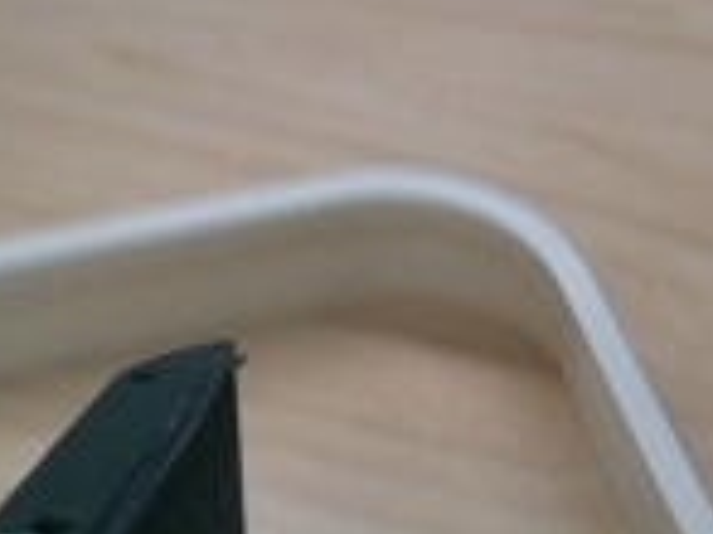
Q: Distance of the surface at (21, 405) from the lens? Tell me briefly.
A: About 21.2 centimeters.
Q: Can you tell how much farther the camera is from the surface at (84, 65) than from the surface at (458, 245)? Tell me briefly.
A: The gap is 8.5 centimeters.
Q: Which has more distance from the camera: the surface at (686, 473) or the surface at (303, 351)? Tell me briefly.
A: The surface at (303, 351), by depth.
